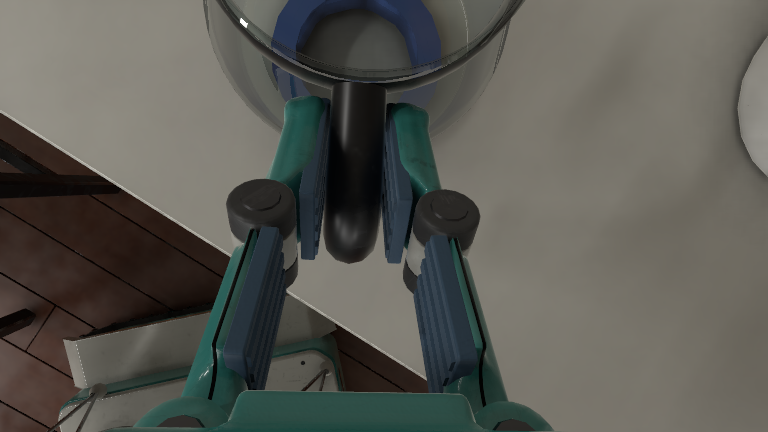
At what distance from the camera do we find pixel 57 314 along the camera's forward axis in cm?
105.2

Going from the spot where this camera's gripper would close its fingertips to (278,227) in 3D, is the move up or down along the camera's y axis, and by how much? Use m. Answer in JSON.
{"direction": "down", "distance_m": 0.018}

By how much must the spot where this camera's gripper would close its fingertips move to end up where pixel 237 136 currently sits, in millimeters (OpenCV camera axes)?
(-83, -34, 153)

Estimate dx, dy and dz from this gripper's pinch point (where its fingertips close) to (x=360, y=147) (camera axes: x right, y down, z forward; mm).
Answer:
(2, -3, -9)

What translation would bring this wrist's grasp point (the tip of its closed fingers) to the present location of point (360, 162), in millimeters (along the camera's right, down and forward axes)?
(2, 1, -9)

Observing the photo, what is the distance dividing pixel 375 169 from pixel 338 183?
11mm

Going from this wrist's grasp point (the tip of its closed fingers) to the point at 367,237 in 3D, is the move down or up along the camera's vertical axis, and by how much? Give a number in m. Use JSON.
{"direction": "down", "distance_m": 0.022}

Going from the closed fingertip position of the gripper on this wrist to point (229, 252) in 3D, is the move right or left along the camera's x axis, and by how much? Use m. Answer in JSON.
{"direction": "left", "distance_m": 0.090}

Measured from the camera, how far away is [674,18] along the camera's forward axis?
1.012ft

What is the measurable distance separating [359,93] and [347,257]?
5.0cm

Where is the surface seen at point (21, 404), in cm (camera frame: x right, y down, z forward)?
(-83.6, 43.5, 105.9)

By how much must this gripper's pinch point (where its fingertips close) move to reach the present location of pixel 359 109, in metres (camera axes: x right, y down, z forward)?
(0.002, -0.013, -0.010)

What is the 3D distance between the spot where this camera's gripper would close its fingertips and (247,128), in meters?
0.176

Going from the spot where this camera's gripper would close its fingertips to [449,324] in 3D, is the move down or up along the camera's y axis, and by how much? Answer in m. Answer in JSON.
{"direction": "down", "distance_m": 0.036}

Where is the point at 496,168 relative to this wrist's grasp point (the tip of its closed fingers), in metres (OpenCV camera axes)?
(0.083, -0.016, 0.169)

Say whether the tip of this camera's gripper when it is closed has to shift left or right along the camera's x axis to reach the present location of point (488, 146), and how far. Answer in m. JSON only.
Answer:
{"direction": "right", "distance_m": 0.077}

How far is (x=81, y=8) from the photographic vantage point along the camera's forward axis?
0.901 feet

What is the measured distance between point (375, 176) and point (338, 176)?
10mm

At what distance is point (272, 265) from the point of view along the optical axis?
9.1 centimetres

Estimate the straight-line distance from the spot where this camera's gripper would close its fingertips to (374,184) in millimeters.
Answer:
11
